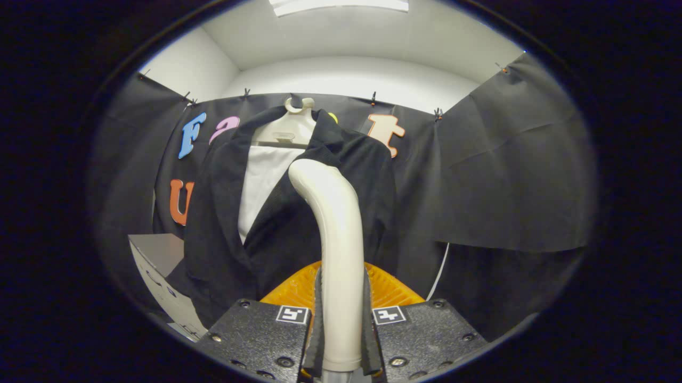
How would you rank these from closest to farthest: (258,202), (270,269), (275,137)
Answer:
(270,269) → (258,202) → (275,137)

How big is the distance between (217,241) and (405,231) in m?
0.703

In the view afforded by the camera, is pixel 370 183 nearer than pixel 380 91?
Yes

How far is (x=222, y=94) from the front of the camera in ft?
3.407

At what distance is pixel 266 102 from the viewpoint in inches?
30.32

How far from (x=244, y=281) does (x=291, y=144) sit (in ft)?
0.943

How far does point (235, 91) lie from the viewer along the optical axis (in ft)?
3.362

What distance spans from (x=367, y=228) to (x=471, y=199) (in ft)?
1.547

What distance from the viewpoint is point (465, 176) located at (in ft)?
1.739

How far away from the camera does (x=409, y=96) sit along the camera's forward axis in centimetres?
85.4

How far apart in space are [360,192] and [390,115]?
767mm

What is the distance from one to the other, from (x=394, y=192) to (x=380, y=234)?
0.081m

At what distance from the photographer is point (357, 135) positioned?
0.989ft

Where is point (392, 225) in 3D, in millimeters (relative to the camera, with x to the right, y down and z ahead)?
(73, 57, 259)

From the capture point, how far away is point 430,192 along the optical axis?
72.8 cm

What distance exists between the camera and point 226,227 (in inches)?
7.99

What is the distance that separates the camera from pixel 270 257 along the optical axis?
8.74 inches

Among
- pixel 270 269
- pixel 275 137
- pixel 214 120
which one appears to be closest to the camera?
pixel 270 269

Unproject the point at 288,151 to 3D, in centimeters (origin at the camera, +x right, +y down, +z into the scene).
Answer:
(-10.0, -8.4, 28.1)

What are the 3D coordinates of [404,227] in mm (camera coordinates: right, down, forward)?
(263, 174, 724)

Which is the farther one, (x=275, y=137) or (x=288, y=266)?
(x=275, y=137)

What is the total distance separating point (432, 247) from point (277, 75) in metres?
1.737

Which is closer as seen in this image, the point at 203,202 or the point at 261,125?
the point at 203,202
